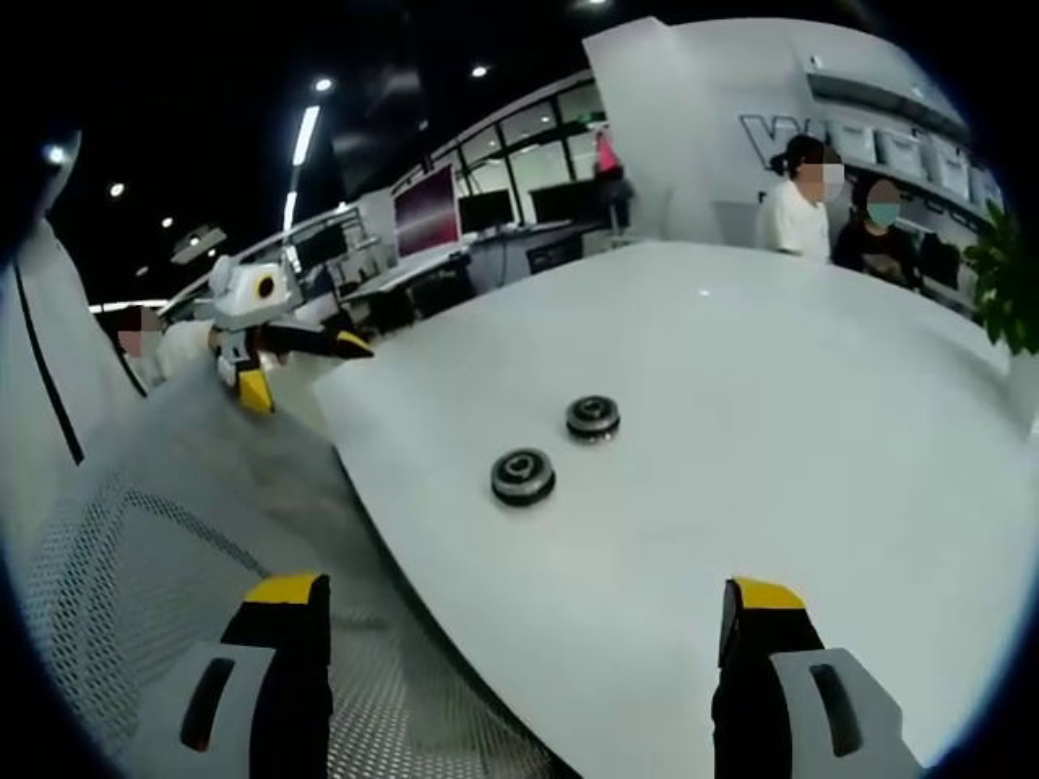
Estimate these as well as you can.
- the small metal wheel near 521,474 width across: 4.1 cm.
